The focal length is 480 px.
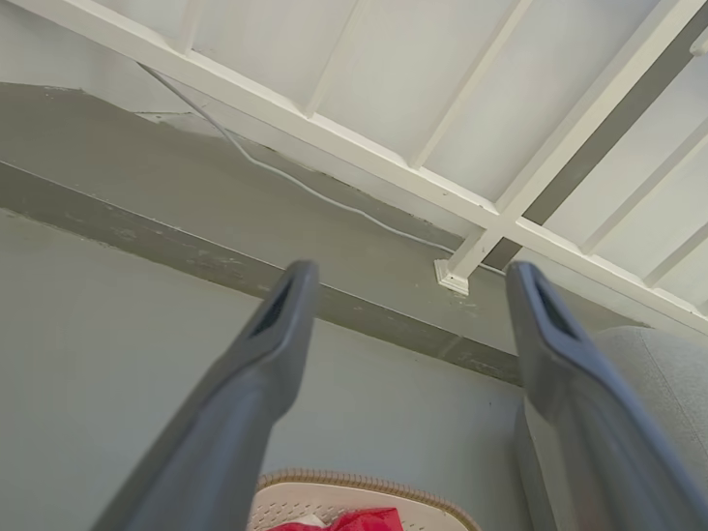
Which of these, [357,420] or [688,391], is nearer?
[688,391]

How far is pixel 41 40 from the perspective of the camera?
28.07 inches

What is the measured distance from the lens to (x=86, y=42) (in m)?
0.753

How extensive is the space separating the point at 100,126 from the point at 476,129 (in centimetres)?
69.1

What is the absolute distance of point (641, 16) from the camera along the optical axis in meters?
0.823

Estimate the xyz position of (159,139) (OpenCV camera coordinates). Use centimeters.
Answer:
(-32.5, -21.1, 81.3)

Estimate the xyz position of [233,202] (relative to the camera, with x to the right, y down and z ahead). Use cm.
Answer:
(-19.5, -10.3, 79.1)

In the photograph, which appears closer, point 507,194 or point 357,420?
point 357,420

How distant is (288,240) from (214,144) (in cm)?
25.0

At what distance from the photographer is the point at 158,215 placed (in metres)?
0.690

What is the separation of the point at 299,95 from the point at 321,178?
26.9cm

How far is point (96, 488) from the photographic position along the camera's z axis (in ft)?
1.629

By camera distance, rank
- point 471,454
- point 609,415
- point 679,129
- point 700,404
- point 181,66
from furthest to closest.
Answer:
point 679,129, point 471,454, point 181,66, point 700,404, point 609,415

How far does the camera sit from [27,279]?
0.615m

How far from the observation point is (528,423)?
27.42 inches

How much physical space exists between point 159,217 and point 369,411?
0.414 meters

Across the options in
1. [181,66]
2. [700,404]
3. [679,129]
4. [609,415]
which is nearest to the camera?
[609,415]

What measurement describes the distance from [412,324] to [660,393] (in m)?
0.381

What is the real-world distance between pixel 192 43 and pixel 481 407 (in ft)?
2.418

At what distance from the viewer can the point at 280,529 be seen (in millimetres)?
480

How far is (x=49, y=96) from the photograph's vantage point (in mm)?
758

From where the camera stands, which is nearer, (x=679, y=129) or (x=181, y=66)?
(x=181, y=66)

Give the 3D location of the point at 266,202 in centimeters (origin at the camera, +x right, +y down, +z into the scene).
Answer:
(-15.0, -10.9, 83.4)
